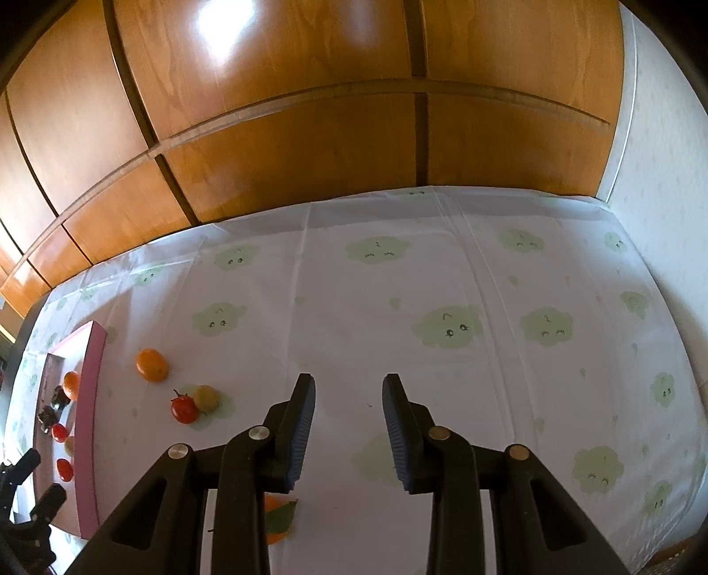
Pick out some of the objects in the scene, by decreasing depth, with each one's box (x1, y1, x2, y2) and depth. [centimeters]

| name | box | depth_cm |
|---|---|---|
| orange fruit | [135, 348, 169, 383] | 21.4 |
| green round fruit | [193, 385, 220, 414] | 19.9 |
| red tomato | [171, 390, 199, 424] | 19.1 |
| orange fruit | [264, 493, 287, 514] | 13.9 |
| orange fruit with leaf | [264, 494, 297, 545] | 13.4 |

